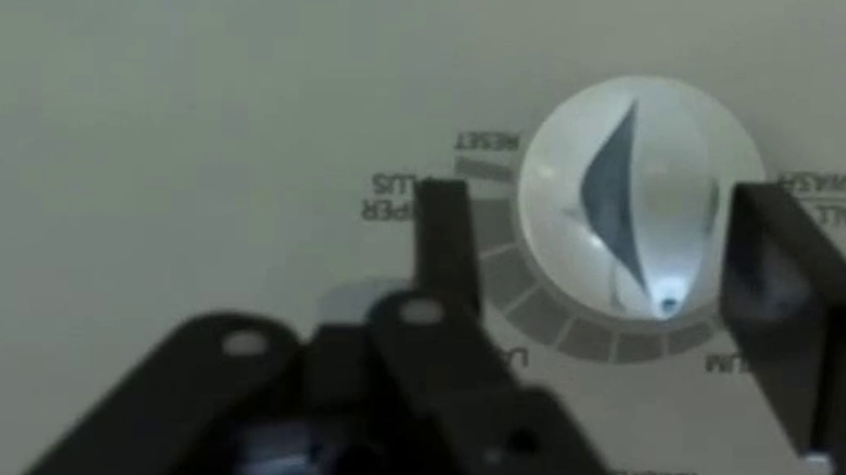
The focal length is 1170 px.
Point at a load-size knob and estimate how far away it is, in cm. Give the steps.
Position in the image: (640, 200)
Edge pixels: (585, 310), (677, 80)
Size in pixels = sqrt((677 - 585)^2 + (310 - 80)^2) = 248 px
Physical size ≈ 3.9 cm
Distance from the camera = focal length * physical size / size in pixels = 1170 * 3.9 / 248 = 18.4 cm
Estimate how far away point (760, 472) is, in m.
0.190
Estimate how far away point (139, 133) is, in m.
0.196
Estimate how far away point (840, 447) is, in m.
0.132
